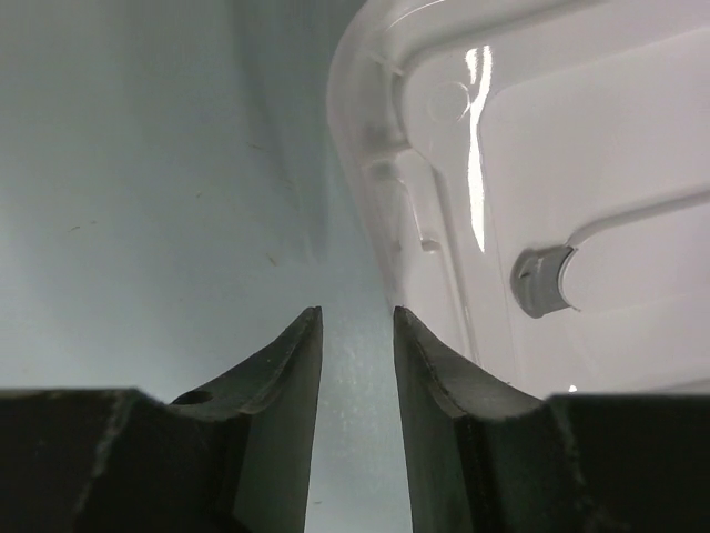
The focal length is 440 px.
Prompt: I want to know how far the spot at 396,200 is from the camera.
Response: Approx. 14.3 cm.

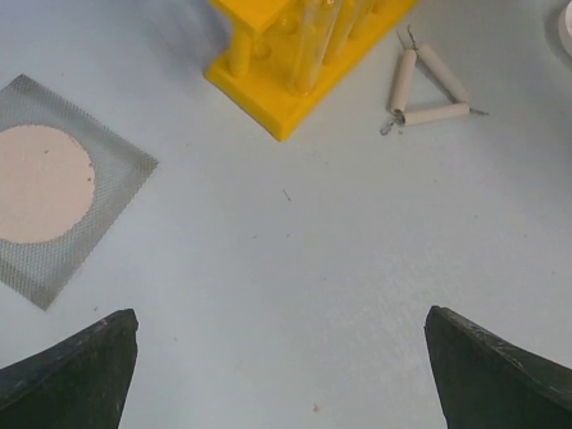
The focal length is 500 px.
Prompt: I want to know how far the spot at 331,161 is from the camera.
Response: Approx. 37.9 cm.

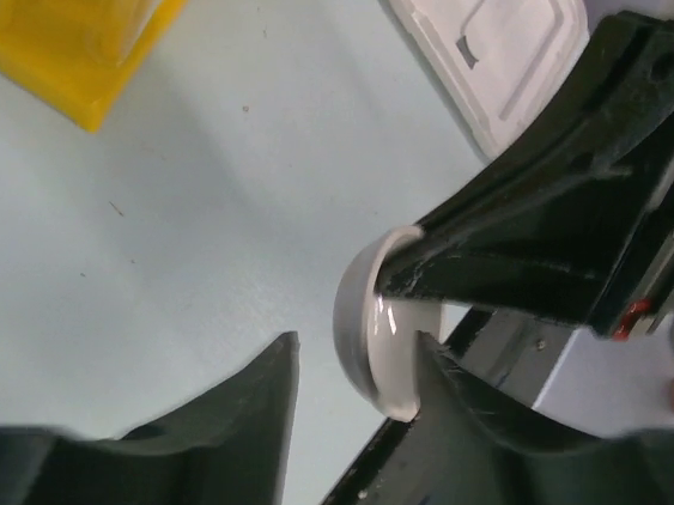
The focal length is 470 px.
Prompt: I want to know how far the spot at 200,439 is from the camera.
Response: Approx. 6.6 cm.

